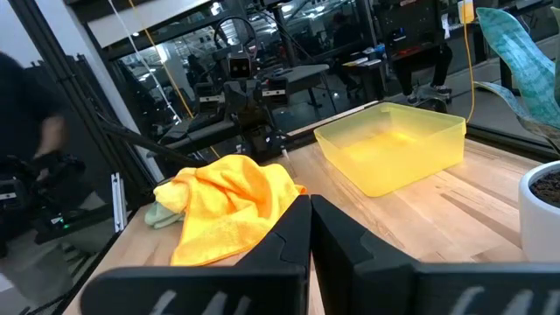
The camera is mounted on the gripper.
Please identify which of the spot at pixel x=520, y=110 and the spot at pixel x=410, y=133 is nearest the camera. The spot at pixel x=520, y=110.
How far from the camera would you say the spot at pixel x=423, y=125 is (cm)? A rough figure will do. 54 centimetres.
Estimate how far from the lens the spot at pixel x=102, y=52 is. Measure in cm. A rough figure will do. 291 centimetres.
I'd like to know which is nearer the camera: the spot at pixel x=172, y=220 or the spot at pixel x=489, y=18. The spot at pixel x=489, y=18.
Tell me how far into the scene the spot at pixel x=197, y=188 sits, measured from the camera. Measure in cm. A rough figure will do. 54 centimetres.
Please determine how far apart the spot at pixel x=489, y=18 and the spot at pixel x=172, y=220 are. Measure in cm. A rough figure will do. 59 centimetres.
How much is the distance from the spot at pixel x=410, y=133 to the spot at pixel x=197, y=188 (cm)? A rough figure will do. 44 centimetres.
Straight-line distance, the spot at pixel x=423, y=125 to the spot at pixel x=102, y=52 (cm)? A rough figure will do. 336 centimetres.
